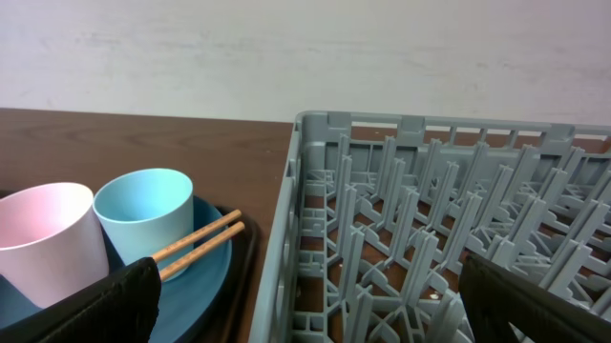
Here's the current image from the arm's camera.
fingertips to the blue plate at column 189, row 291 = left 10 centimetres / down 14 centimetres / forward 13 centimetres
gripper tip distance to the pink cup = 22 centimetres
